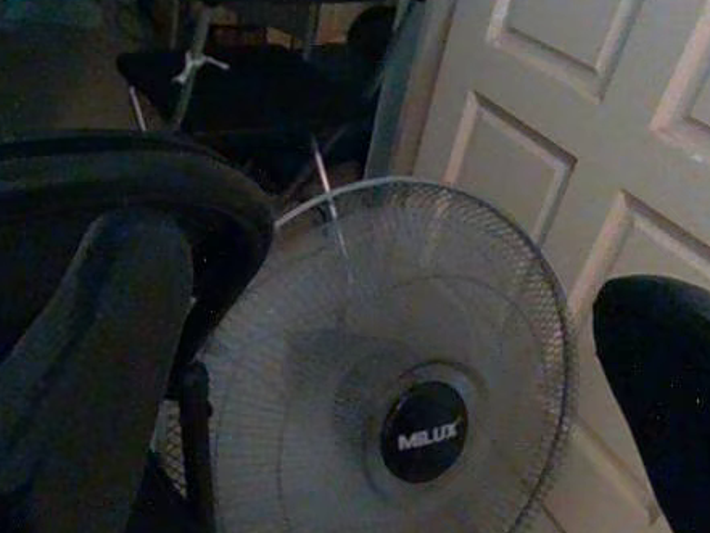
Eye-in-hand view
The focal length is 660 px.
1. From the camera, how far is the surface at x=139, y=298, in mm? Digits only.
82
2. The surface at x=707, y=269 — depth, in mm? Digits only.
688
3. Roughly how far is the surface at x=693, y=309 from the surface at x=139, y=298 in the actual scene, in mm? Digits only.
70
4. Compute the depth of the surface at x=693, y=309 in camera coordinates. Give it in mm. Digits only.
85
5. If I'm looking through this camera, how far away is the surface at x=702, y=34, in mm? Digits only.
651
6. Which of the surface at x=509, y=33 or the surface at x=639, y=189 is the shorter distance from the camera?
surface at x=639, y=189
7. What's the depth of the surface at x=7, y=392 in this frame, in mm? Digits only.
64
